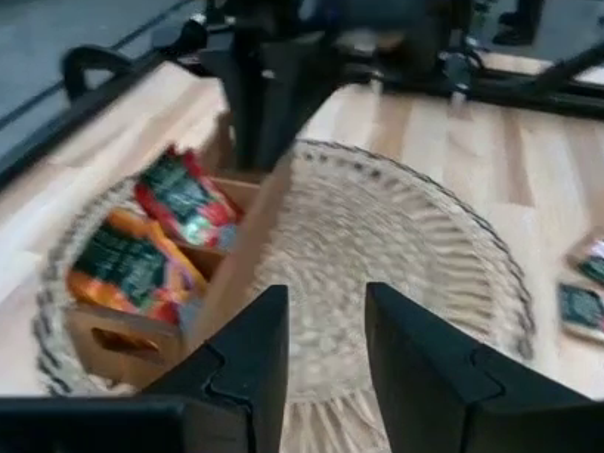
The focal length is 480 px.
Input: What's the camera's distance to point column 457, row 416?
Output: Roughly 6.3 cm.
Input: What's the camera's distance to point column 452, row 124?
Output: Roughly 58.3 cm.
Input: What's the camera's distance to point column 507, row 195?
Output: Roughly 47.7 cm.
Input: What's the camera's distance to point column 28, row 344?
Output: Roughly 31.8 cm.
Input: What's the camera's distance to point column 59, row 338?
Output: Roughly 32.0 cm.
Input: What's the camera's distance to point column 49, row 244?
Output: Roughly 39.2 cm.
